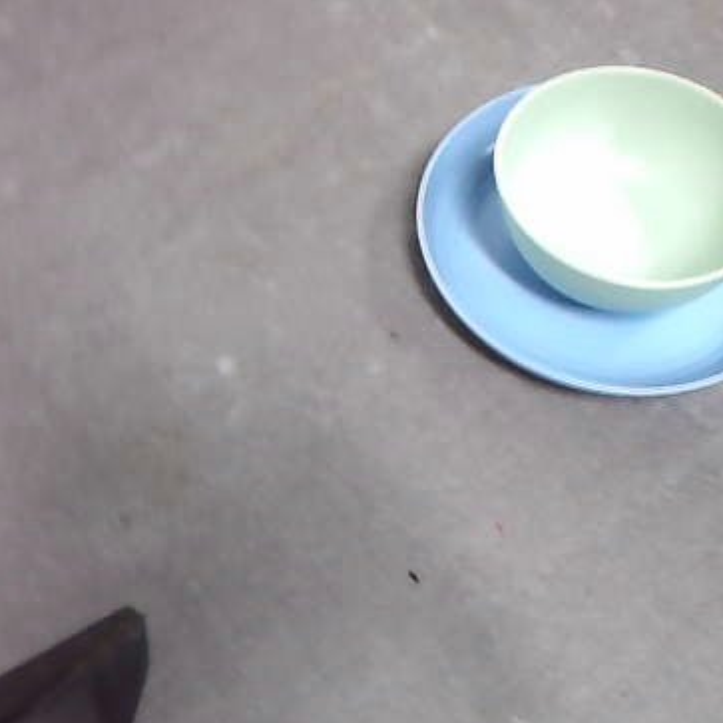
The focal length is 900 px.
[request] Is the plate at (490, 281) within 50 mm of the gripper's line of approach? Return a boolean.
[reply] true
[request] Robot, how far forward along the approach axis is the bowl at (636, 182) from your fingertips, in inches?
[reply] 15.8
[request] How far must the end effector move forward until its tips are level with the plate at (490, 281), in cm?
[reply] 34.4
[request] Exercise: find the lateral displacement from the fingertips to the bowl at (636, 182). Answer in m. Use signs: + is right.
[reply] +0.082
